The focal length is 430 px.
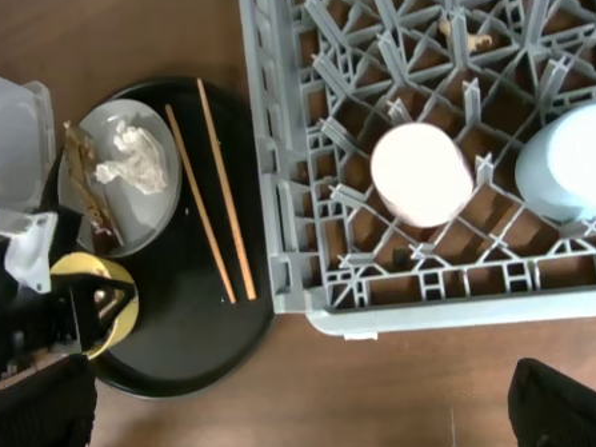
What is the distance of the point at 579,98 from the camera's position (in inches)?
13.42

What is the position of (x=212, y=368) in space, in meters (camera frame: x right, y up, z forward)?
(-0.091, -0.155, 0.464)

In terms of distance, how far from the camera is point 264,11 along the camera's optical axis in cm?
38.3

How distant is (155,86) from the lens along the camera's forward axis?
1.643ft

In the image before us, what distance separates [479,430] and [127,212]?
436 mm

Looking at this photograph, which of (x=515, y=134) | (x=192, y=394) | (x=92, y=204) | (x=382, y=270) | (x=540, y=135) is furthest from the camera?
(x=92, y=204)

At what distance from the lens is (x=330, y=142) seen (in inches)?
16.68

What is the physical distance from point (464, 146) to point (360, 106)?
0.103 metres

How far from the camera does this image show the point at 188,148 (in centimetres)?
49.4

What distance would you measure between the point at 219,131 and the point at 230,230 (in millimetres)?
111

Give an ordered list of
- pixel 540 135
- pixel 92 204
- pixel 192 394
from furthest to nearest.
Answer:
pixel 92 204, pixel 192 394, pixel 540 135

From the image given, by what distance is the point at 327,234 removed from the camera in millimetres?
420

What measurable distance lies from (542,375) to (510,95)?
0.339 m

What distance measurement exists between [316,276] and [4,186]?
0.405 metres

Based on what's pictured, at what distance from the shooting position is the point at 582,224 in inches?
12.50

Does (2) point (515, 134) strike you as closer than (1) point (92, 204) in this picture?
Yes

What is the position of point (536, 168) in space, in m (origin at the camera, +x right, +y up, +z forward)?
(0.158, 0.036, 0.284)

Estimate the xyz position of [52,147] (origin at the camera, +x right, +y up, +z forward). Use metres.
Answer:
(-0.333, 0.103, 0.584)

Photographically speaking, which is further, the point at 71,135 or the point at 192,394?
the point at 71,135

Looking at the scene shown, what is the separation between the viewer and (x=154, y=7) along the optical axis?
0.536 m

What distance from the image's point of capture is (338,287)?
408 mm

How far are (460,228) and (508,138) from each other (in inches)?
3.32

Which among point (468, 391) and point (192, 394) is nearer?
point (468, 391)
